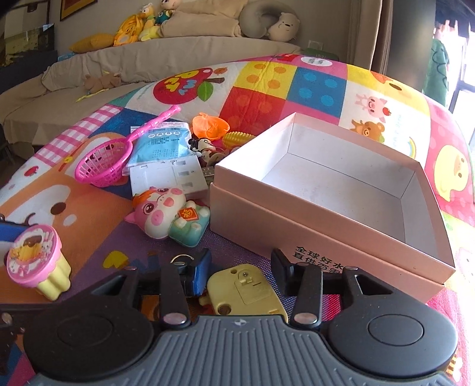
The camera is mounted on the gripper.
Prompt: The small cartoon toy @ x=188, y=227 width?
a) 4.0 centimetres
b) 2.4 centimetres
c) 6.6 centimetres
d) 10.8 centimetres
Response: b) 2.4 centimetres

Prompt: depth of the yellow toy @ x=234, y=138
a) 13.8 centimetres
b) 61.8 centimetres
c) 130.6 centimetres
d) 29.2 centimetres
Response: d) 29.2 centimetres

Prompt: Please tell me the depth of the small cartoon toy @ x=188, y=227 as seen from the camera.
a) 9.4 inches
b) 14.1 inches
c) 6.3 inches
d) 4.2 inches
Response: c) 6.3 inches

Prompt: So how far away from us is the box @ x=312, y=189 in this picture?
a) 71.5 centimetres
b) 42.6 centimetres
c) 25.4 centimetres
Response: c) 25.4 centimetres

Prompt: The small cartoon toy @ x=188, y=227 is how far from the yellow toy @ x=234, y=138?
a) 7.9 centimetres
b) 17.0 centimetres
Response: b) 17.0 centimetres

